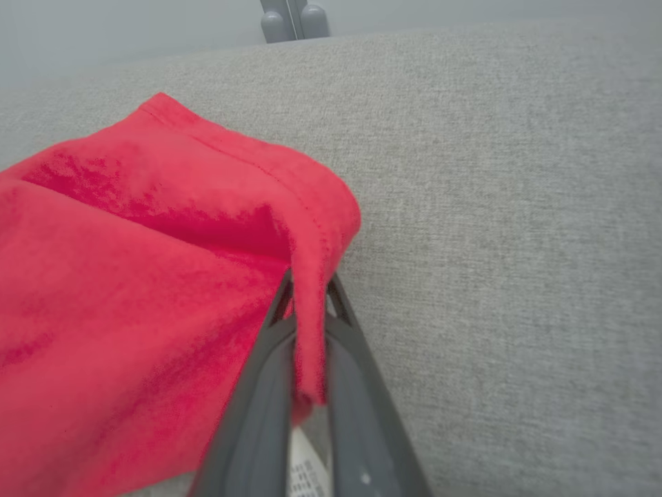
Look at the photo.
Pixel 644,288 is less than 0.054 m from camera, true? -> Nope
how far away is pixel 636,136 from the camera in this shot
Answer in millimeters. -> 160 mm
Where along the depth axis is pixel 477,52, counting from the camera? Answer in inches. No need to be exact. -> 8 in
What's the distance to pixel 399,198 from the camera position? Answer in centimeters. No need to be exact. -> 16 cm
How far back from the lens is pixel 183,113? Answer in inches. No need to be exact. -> 8 in
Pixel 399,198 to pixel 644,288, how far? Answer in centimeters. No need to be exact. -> 9 cm
